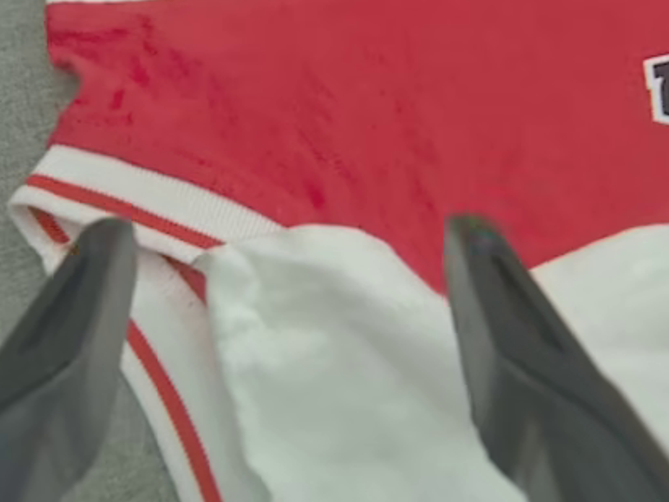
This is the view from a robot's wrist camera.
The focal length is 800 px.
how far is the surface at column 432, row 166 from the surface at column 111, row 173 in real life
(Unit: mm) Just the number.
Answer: 77
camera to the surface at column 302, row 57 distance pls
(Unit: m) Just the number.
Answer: 0.203
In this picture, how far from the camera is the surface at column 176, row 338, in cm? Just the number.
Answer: 17.5
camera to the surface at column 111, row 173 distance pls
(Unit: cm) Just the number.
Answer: 17.5
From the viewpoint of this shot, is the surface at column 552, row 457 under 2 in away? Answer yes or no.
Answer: no
